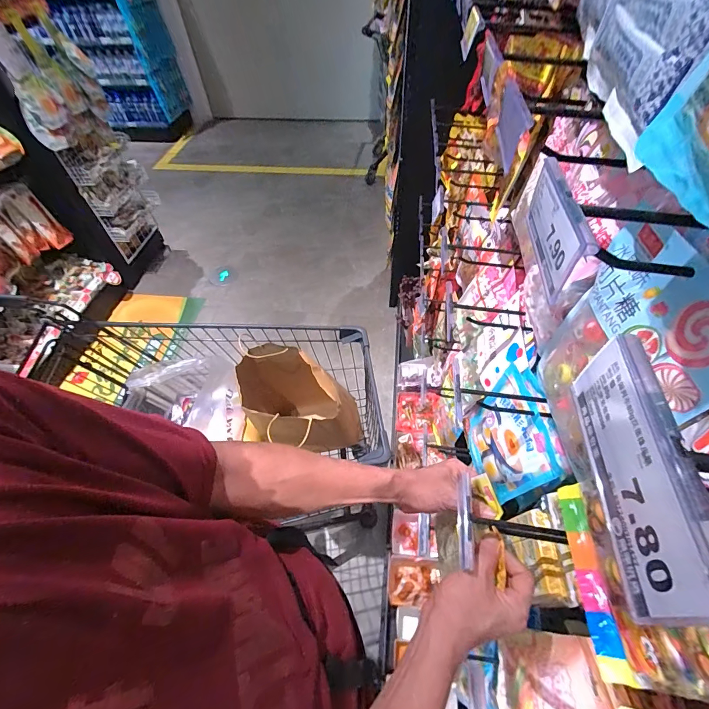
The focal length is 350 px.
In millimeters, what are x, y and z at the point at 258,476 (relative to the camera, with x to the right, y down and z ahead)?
(-109, 138, 397)

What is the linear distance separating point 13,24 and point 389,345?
1.927 m

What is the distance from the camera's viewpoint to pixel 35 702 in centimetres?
15.9

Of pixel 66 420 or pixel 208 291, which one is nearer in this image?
pixel 66 420

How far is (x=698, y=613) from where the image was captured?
0.101 m

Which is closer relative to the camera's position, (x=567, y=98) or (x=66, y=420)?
(x=66, y=420)

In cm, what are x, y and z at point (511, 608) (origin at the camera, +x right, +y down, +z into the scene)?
(15.1, 24.4, 33.6)

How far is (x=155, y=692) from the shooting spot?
0.214m

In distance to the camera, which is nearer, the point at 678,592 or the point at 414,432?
the point at 678,592

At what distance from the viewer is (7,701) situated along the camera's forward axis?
0.151 meters

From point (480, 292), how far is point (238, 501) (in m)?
0.655

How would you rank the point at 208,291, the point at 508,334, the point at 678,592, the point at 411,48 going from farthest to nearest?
the point at 208,291
the point at 411,48
the point at 508,334
the point at 678,592

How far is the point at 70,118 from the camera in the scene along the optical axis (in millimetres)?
1539

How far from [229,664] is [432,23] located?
144.5 cm

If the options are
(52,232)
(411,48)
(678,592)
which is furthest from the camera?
(52,232)

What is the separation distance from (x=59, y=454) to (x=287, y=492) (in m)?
0.232

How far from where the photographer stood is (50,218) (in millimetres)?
1670

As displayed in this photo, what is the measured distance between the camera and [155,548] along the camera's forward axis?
255 millimetres

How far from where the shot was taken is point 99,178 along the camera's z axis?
5.543ft

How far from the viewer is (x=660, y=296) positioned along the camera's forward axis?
262 millimetres

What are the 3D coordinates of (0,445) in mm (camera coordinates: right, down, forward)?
(-205, 53, 203)

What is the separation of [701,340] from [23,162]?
7.115ft

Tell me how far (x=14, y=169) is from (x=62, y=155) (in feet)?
0.626
